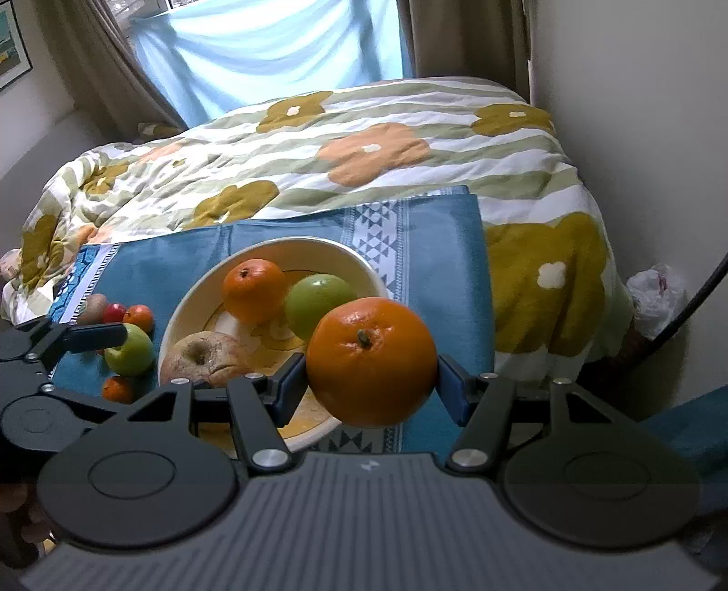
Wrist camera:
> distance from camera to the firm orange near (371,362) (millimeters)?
112
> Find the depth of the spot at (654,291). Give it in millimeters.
493
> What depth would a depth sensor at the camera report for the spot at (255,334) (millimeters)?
281
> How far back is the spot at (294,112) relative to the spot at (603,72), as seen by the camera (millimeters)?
477
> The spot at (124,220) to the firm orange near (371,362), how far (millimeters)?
1169
